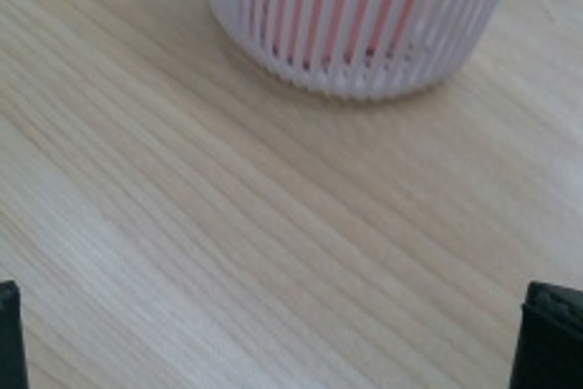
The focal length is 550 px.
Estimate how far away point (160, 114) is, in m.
0.217
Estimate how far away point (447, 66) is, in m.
0.211
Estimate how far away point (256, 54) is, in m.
0.223
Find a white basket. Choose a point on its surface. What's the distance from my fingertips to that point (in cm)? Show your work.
Where the fingertips would meet: at (261, 314), depth ≈ 11.2 cm
White basket: at (314, 21), depth ≈ 19.6 cm
Forward = object depth - fingertip depth = 19.6 - 11.2 = 8.4 cm
Right of the fingertips ≈ 2.6 cm
Down from the fingertips ≈ -9.9 cm
Total distance = √(forward² + right² + down²) = √(8.4² + 2.6² + (-9.9)²) = 13.2 cm
